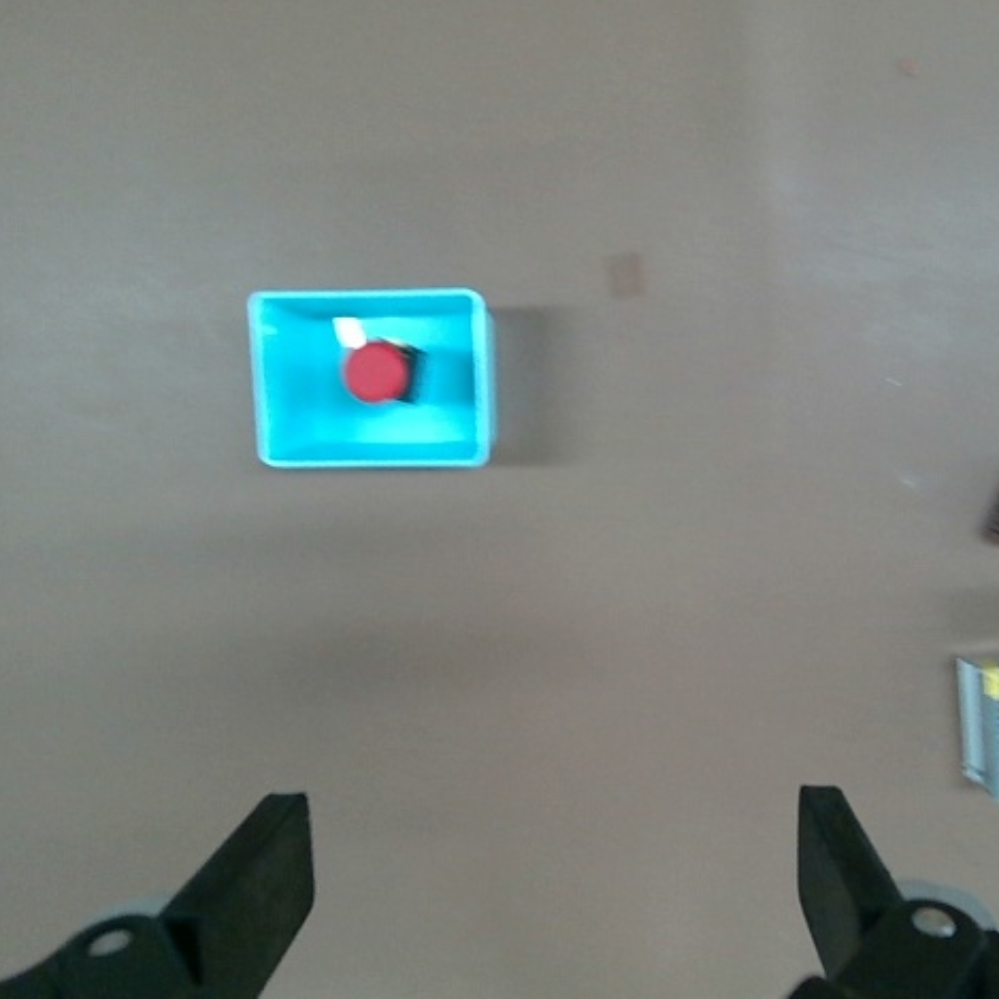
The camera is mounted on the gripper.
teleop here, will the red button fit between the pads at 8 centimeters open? yes
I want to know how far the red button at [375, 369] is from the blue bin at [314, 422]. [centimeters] roughly 10.5 centimeters
